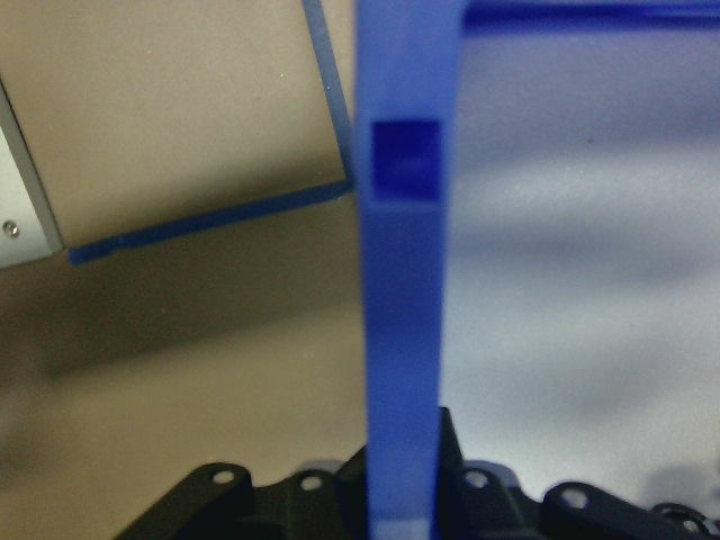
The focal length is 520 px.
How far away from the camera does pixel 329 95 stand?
294mm

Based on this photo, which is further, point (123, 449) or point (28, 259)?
point (123, 449)

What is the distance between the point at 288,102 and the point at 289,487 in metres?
0.237

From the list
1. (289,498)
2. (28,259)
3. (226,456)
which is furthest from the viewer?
(226,456)

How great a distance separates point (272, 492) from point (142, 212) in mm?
255

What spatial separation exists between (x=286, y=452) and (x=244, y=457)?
0.098 feet

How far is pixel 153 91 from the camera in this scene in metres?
0.299

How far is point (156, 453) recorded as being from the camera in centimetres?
36.7

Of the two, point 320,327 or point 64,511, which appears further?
point 64,511

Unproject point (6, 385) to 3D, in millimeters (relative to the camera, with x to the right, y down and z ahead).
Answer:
(-247, 79, 358)

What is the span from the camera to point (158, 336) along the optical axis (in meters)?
0.341

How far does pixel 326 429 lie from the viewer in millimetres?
353

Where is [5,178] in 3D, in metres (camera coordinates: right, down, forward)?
(-0.216, -0.055, 0.312)

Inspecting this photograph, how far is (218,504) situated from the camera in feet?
0.342

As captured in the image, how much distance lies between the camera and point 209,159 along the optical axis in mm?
308

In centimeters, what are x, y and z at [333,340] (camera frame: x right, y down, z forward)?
(-2.0, 4.5, 33.5)

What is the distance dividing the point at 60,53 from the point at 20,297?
15.6cm

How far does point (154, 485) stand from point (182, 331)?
12.5cm

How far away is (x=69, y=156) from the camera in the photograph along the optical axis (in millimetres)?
312

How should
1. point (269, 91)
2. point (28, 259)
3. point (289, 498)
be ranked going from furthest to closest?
point (28, 259) → point (269, 91) → point (289, 498)

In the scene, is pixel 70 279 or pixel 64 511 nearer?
pixel 70 279

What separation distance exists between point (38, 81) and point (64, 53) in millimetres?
23

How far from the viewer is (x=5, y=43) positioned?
0.296 metres
